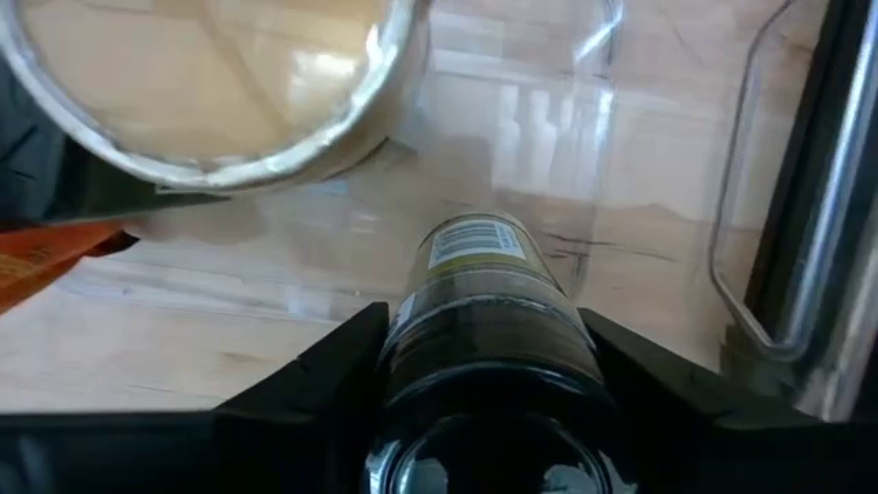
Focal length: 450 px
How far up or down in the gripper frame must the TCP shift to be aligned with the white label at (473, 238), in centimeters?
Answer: 1.8 cm up.
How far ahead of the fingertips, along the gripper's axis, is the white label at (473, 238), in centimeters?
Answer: 1.2 cm.
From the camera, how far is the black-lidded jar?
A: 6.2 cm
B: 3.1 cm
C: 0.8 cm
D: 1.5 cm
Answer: A
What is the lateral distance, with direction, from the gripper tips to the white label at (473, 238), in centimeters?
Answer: 0.2 cm left.
